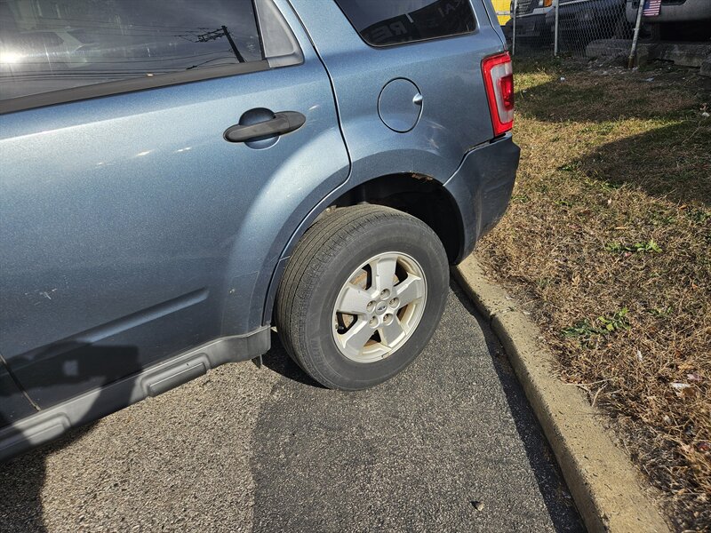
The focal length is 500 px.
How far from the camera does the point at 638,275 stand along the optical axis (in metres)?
2.79

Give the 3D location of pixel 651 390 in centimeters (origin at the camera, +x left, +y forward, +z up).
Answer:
(-123, 206, -51)

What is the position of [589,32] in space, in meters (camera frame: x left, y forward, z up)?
(-4.30, 9.12, 4.30)

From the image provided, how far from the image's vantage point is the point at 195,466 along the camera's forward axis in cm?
202

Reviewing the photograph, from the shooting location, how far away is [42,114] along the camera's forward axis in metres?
1.43

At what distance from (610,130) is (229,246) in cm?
468

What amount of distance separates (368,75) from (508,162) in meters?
1.00

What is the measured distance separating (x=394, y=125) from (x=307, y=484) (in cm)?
146

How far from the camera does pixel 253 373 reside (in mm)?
2523

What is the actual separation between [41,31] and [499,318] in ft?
7.54

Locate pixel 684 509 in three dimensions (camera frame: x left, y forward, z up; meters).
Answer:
(-1.08, 1.63, -0.80)

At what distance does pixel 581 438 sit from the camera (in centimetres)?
191

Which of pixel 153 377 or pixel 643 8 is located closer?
pixel 153 377

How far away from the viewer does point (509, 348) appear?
8.13ft

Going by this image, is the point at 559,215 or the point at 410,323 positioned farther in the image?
the point at 559,215

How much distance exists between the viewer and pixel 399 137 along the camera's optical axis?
2.00 meters

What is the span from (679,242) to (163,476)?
10.1 feet

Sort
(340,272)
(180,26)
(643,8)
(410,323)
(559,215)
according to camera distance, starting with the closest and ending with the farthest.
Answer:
1. (180,26)
2. (340,272)
3. (410,323)
4. (559,215)
5. (643,8)

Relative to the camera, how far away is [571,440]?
6.25 ft

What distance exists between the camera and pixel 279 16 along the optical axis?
1.79 metres

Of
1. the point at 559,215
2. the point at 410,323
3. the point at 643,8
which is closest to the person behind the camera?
the point at 410,323

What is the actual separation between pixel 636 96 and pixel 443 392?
5.47m
